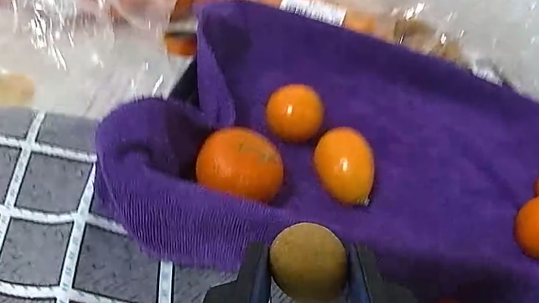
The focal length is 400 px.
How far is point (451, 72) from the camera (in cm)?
32.5
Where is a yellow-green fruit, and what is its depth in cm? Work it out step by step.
Location: (310, 263)
Edge pixels: (308, 223), (308, 302)
Size in pixels = 302 − 223 = 79 px
Actual size ≈ 2.3 cm
Depth = focal length × actual size ÷ size in pixels = 400 × 2.3 ÷ 79 = 11.6 cm
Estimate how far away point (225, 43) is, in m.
0.254
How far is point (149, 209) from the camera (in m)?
0.147
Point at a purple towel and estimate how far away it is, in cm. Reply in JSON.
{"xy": [445, 143], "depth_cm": 28.9}
